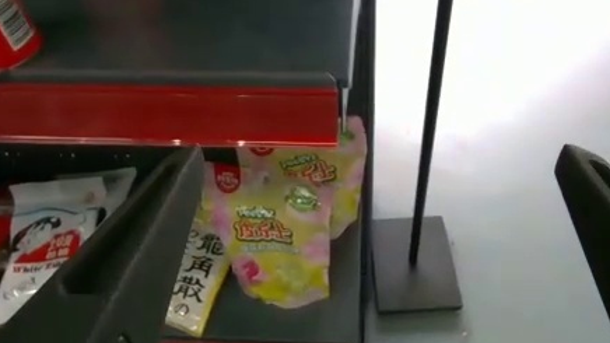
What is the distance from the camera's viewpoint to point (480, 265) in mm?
1228

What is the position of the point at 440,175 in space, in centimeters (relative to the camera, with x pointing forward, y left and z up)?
(142.4, -42.7, -1.2)

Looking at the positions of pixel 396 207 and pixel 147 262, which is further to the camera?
pixel 396 207

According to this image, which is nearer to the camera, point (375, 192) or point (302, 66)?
point (302, 66)

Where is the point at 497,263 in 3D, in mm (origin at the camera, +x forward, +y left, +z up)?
(1227, -530, -254)

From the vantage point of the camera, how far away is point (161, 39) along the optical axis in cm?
34.4

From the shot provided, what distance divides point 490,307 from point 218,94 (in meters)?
1.085

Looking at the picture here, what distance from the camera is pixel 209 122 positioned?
30.7 cm

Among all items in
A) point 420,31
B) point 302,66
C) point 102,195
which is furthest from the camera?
point 420,31

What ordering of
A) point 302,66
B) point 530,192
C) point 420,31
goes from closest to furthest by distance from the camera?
point 302,66
point 530,192
point 420,31

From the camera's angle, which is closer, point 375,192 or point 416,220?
point 416,220

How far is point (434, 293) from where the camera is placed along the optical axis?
112.4 centimetres

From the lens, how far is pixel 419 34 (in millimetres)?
1899

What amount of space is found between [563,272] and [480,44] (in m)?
1.002

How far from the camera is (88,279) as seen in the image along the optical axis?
8.4 cm

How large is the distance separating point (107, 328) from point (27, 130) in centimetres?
30.5

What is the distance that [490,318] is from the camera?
113.7cm

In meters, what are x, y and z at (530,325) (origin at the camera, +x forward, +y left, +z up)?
(1.118, -0.572, -0.389)

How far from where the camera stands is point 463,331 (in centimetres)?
112.2

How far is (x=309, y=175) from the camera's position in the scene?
2.009 ft

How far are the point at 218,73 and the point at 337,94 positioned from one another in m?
0.078

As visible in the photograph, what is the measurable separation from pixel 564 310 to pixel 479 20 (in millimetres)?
1266

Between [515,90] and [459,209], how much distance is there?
0.588 metres
